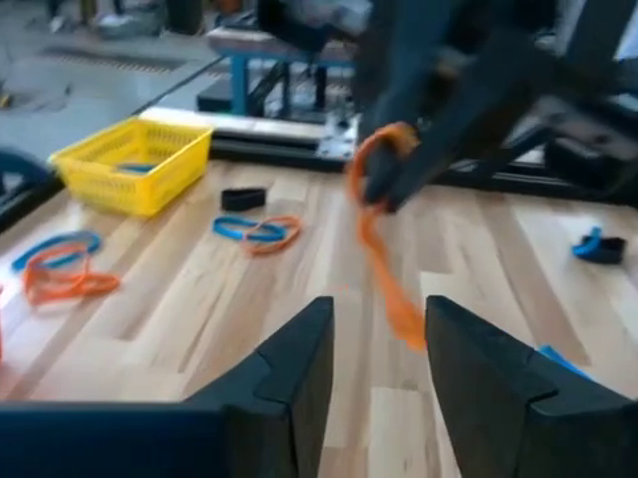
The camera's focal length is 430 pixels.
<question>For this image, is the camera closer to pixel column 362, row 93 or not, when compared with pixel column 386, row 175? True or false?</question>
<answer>false</answer>
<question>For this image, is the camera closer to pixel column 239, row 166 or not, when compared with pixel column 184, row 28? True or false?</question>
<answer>true</answer>
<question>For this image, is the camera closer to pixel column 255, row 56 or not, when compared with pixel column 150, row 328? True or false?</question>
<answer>false</answer>
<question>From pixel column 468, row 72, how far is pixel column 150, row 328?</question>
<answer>Best guess: 293 mm.</answer>
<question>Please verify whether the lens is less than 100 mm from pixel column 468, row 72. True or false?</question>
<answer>false</answer>
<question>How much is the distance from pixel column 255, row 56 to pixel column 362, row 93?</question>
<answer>Somewhere around 1481 mm.</answer>
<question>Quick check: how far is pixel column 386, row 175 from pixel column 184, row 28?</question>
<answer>I get 5977 mm.</answer>
